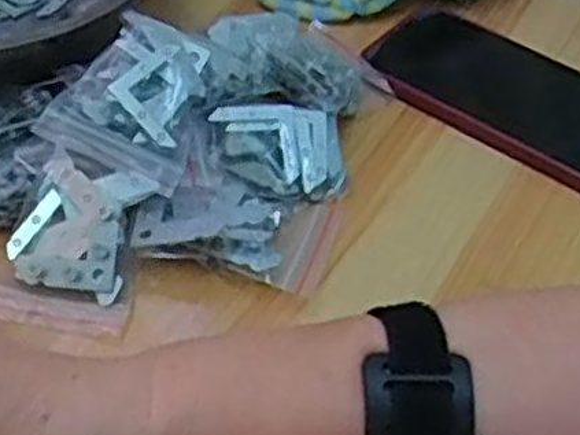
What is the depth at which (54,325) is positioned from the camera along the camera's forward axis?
1.376 ft

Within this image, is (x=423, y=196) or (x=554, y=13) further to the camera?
(x=554, y=13)

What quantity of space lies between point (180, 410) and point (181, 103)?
0.196 meters

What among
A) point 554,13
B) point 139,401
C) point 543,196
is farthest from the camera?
point 554,13

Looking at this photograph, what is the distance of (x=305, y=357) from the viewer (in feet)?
1.035

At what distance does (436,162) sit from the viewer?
0.494 metres

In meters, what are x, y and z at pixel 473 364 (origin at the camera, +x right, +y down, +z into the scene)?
(0.062, 0.049, 0.318)

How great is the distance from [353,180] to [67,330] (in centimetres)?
16.2

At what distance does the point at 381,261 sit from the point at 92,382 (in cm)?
18.9

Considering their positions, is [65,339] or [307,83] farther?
[307,83]

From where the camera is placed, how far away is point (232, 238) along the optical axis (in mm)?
436

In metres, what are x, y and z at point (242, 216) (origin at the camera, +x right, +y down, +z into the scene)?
(-0.023, -0.001, 0.442)

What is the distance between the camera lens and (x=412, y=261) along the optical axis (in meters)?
0.451

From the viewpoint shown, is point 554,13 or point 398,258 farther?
point 554,13

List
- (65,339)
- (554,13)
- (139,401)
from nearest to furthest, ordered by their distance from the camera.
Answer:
(139,401) → (65,339) → (554,13)

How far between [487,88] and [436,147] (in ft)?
0.249

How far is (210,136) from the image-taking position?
0.466m

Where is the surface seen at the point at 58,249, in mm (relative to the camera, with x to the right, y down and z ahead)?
(-107, 14, 432)

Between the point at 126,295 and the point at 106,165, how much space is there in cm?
6.2

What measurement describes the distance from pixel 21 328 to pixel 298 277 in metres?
0.127

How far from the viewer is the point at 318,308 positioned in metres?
0.422

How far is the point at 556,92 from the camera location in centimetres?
53.9

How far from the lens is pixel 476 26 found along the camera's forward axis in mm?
556
